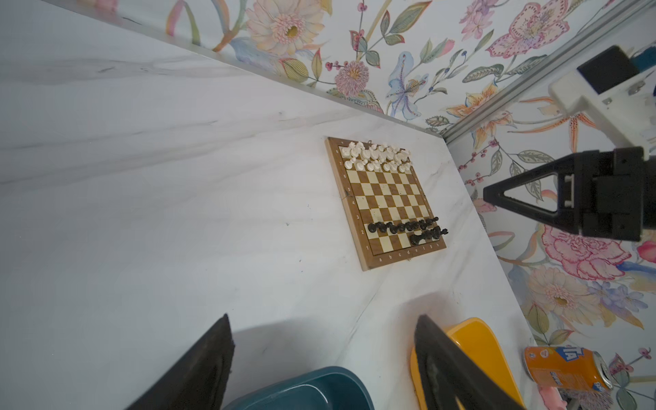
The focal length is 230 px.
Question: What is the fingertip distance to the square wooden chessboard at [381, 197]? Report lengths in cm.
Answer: Close to 37.9cm.

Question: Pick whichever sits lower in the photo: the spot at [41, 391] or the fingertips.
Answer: The spot at [41, 391] is lower in the photo.

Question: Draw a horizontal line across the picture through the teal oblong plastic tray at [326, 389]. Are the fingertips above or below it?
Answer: The fingertips appear above the teal oblong plastic tray at [326, 389] in the picture.

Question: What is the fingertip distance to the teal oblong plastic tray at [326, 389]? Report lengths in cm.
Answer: Close to 22.8cm.

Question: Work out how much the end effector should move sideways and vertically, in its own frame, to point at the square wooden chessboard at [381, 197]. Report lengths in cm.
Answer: Shift 11.6cm right and 11.2cm down.

